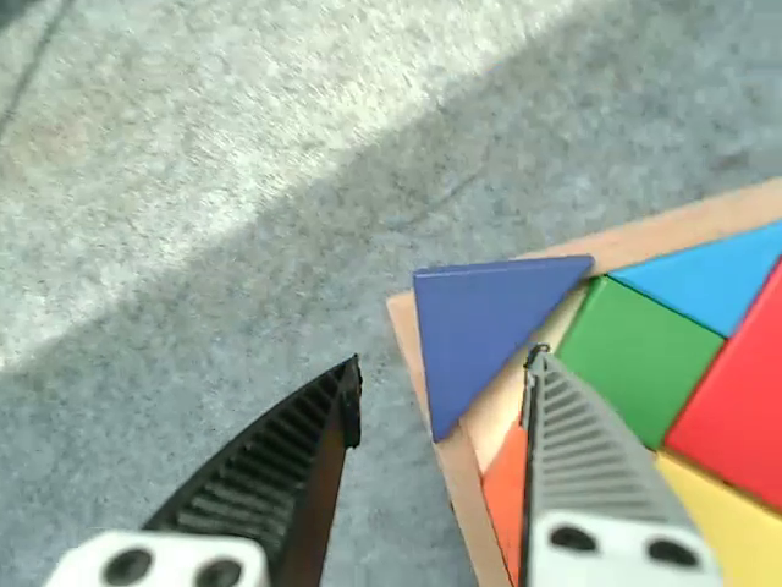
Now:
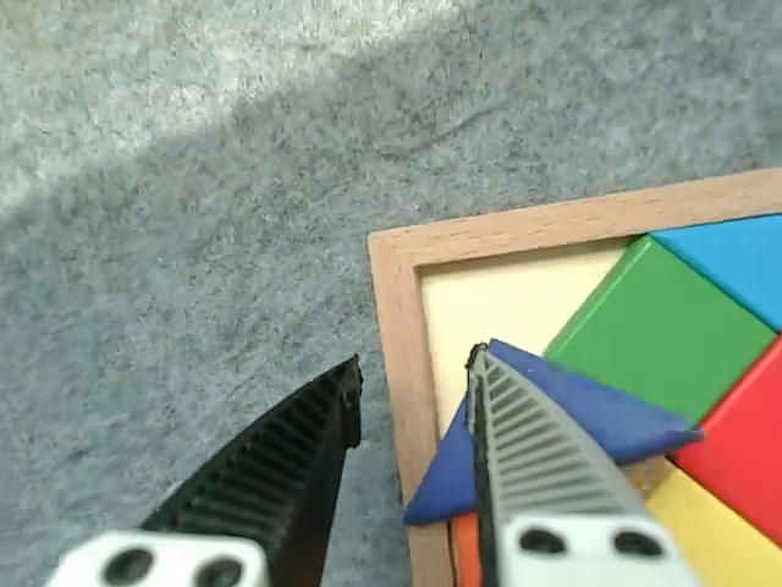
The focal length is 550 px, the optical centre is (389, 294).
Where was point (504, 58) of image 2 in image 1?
[475, 131]
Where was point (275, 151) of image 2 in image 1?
[297, 236]
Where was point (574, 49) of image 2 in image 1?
[533, 115]
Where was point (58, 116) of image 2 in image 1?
[108, 231]
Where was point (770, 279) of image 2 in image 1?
[721, 291]
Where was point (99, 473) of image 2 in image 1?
hidden
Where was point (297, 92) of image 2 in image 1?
[306, 184]
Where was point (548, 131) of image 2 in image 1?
[523, 188]
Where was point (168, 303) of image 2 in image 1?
[233, 374]
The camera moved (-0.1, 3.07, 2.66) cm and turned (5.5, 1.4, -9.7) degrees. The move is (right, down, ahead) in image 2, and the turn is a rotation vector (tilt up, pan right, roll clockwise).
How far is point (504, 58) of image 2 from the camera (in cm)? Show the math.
In image 1: (475, 131)
Lens distortion: small
Corrected for the turn = (475, 131) rotated by (-5.5, -1.4, 9.7) degrees = (481, 202)
Shift in y = 202 - 58 = 144 px
Pixels from centre = 202 - 294 = -92 px
Depth = (focal length * move down - pixels from centre * move ahead) / shift = (550 * 3.07 - (-92) * 2.66) / 144 = (1688.5 - (-244.72)) / 144 = 1933.22 / 144 = 13.4 cm
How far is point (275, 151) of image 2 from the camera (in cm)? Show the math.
In image 1: (297, 236)
Lens distortion: small
Corrected for the turn = (297, 236) rotated by (-5.5, -1.4, 9.7) degrees = (290, 273)
Shift in y = 273 - 151 = 122 px
Pixels from centre = 273 - 294 = -21 px
Depth = (focal length * move down - pixels from centre * move ahead) / shift = (550 * 3.07 - (-21) * 2.66) / 122 = (1688.5 - (-55.86)) / 122 = 1744.36 / 122 = 14.3 cm
